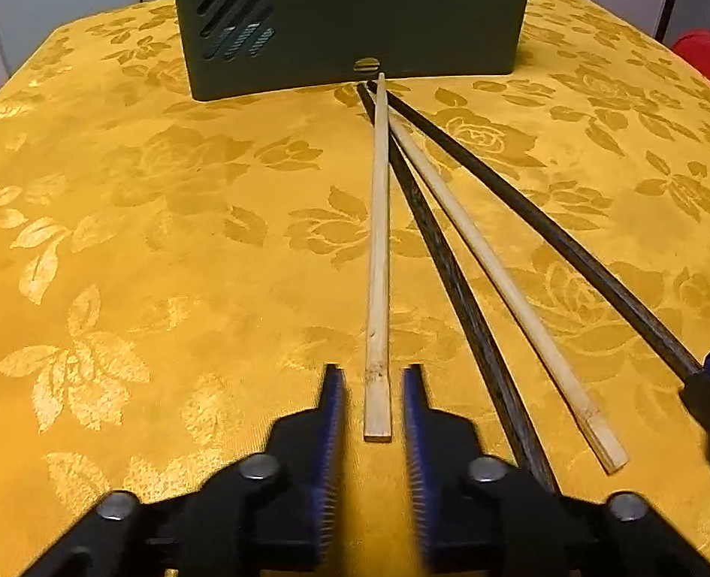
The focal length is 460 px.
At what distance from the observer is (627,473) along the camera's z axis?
11.3 cm

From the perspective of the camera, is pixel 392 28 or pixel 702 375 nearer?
pixel 702 375

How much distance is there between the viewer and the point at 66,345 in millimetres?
139

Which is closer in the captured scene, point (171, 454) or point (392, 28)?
point (171, 454)

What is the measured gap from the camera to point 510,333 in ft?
0.477

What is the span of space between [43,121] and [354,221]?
9.03 inches

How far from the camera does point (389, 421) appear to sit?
0.125 m

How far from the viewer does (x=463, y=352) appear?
0.141 m

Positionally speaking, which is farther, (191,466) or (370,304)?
(370,304)

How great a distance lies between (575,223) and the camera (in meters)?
0.180

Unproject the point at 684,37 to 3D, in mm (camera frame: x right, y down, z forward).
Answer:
(578, -438, 568)

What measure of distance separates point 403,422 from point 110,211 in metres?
0.152

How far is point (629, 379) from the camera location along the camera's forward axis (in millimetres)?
133

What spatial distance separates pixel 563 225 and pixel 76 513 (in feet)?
0.675

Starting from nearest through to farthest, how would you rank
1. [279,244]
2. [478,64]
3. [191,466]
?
[191,466]
[279,244]
[478,64]

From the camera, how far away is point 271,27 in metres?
0.219

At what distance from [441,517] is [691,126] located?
330 millimetres

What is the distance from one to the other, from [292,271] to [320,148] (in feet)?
0.252

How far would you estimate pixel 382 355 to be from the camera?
0.139 metres

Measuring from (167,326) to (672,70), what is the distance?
45.3 cm

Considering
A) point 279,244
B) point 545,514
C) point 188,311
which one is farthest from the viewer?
point 279,244

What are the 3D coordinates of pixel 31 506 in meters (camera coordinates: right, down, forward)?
(-0.098, 0.066, 0.102)

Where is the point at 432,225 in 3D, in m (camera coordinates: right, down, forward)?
(0.030, -0.024, 0.175)
